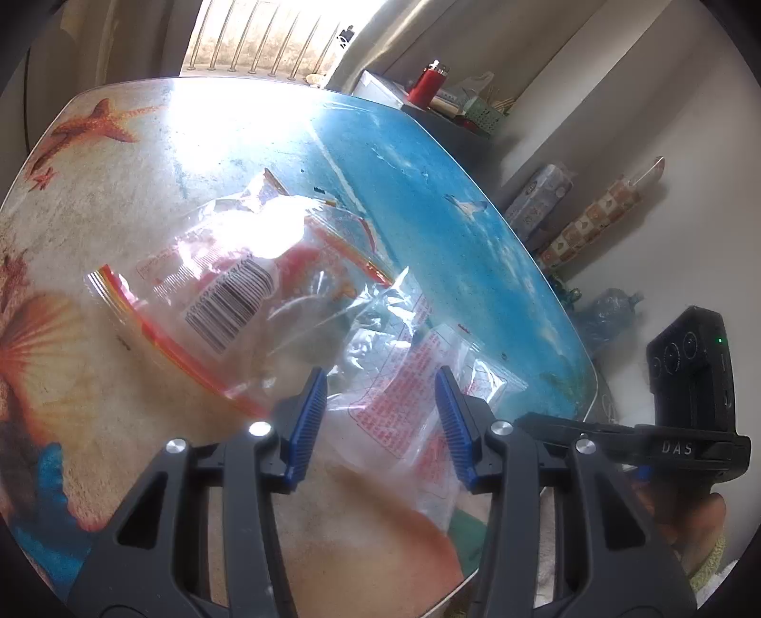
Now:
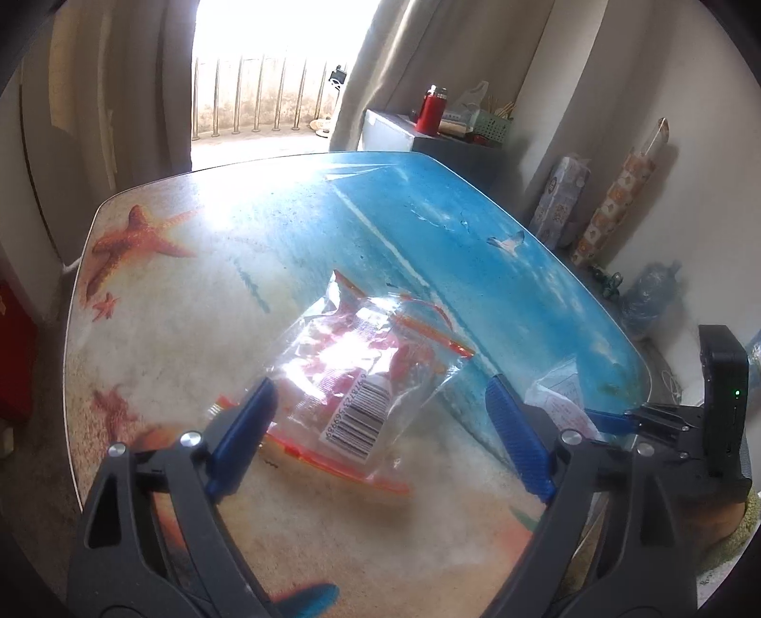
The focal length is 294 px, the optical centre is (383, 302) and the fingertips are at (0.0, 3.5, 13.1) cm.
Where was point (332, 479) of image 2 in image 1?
[189, 385]
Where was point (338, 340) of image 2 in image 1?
[239, 222]
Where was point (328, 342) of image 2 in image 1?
[228, 222]
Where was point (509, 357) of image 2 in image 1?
[441, 306]
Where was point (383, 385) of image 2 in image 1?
[268, 269]
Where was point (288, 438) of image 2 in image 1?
[149, 314]
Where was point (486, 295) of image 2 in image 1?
[429, 241]
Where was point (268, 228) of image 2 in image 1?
[219, 130]
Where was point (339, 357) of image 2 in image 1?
[233, 238]
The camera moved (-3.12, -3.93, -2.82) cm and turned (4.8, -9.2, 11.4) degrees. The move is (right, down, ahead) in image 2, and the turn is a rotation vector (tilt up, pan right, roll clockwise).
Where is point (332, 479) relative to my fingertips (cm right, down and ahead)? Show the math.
Same point in image 1: (189, 385)
Lens distortion: too large to triangulate
Depth ≈ 14.6 cm
Right of the camera ≈ -3.0 cm
Down from the camera ≈ 10.3 cm
From the fingertips = (right, down, depth) - fingertips = (-3.0, 10.3, 14.6) - (0.0, 3.5, 13.1) = (-3.0, 6.8, 1.5) cm
Between the fingers? no
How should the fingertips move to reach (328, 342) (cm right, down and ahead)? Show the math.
Same point in image 1: (228, 222)
Lens distortion: too large to triangulate
Depth ≈ 18.0 cm
Right of the camera = (x - centre x) * depth / focal length = (328 - 383) * 18.0 / 294 = -3.4 cm
Down from the camera = (y - centre y) * depth / focal length = (342 - 302) * 18.0 / 294 = 2.4 cm
From the fingertips = (right, down, depth) - fingertips = (-3.4, 2.4, 18.0) - (0.0, 3.5, 13.1) = (-3.4, -1.1, 4.9) cm
Between the fingers? no
